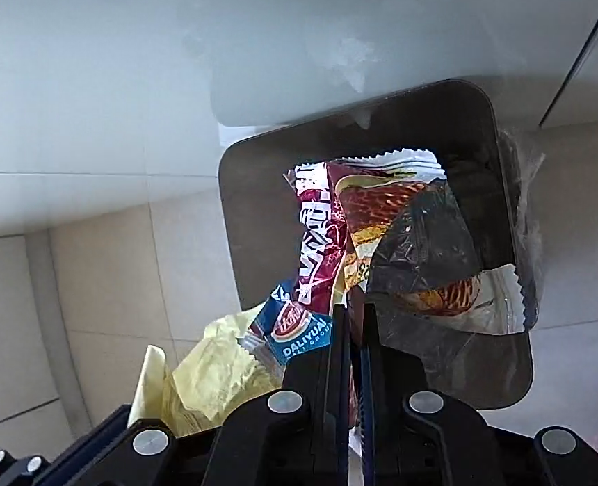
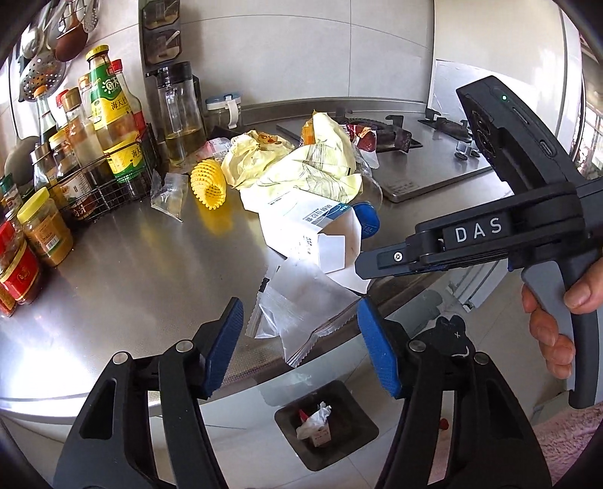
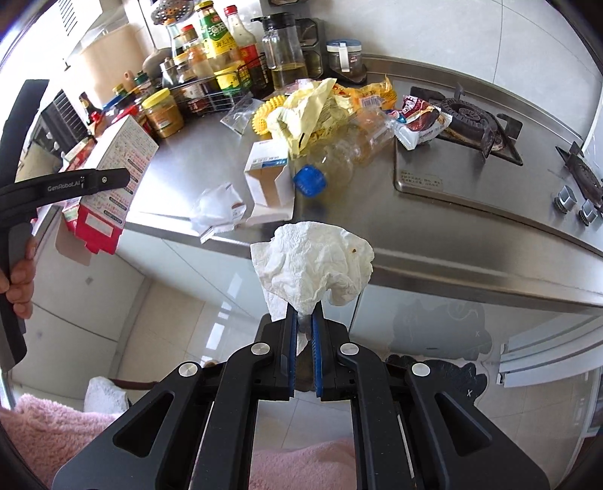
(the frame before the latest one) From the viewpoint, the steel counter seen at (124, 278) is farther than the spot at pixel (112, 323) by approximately 40 millimetres.
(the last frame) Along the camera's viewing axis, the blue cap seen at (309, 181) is 215 millimetres out.
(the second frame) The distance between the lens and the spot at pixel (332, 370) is 398 millimetres.
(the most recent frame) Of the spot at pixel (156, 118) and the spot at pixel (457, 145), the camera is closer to the spot at pixel (457, 145).
